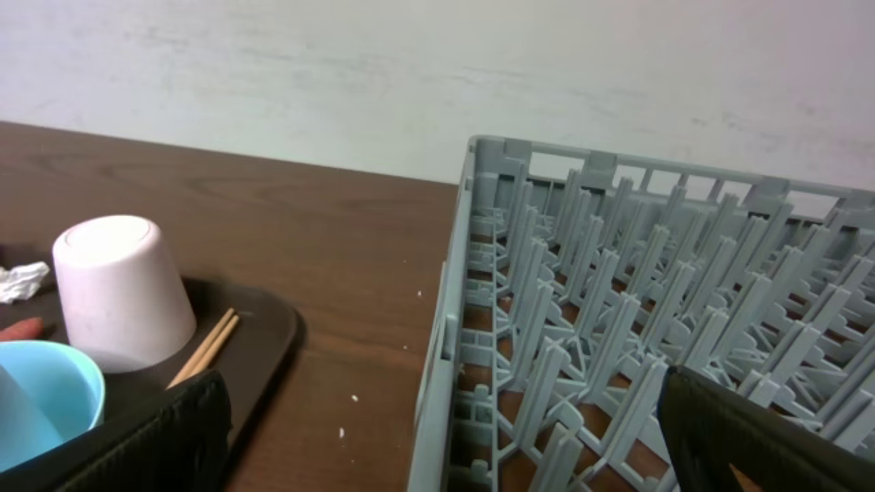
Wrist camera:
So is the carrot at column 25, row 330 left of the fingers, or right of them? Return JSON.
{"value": "left"}
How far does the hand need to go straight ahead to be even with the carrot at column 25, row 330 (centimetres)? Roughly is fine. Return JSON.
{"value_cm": 17}
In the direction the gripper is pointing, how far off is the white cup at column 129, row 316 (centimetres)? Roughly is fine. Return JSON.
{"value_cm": 15}
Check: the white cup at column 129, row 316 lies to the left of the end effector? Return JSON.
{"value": true}
